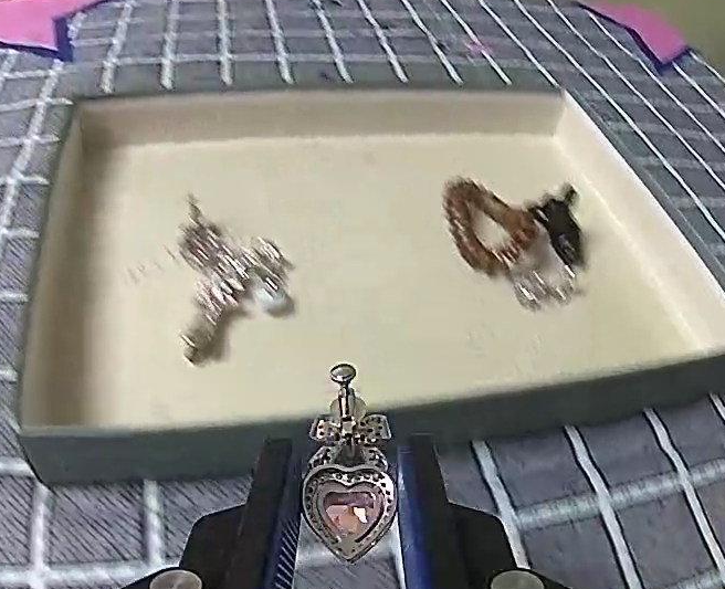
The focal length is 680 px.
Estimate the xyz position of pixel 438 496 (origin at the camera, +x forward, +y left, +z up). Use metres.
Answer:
(0.101, -0.012, -0.031)

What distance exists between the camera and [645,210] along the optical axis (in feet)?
1.10

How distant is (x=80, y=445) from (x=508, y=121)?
310 millimetres

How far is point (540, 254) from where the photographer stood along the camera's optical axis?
0.33 m

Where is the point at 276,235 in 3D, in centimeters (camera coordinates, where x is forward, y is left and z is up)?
(31.2, 3.9, 2.7)

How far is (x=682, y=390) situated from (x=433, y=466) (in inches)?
7.55

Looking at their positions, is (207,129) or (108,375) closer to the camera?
(108,375)

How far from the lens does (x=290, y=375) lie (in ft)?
0.84

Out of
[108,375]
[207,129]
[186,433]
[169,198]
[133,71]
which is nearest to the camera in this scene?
[186,433]

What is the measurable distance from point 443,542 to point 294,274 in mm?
213

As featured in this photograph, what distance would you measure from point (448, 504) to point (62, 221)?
0.786 ft

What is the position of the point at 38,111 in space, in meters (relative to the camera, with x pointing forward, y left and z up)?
(0.377, 0.200, 0.113)

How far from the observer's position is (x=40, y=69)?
41.6cm

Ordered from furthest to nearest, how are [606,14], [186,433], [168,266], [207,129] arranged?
[606,14] → [207,129] → [168,266] → [186,433]

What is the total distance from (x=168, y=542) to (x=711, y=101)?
532mm

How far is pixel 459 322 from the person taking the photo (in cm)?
28.7

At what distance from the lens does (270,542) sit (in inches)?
3.56

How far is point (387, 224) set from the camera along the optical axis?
1.072ft

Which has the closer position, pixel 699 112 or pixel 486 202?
pixel 486 202

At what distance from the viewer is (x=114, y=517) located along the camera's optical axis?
8.13 inches

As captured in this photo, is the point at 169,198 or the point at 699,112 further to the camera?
the point at 699,112

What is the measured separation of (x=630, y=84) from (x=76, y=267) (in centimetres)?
43.8

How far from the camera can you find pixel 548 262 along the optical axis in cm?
32.3
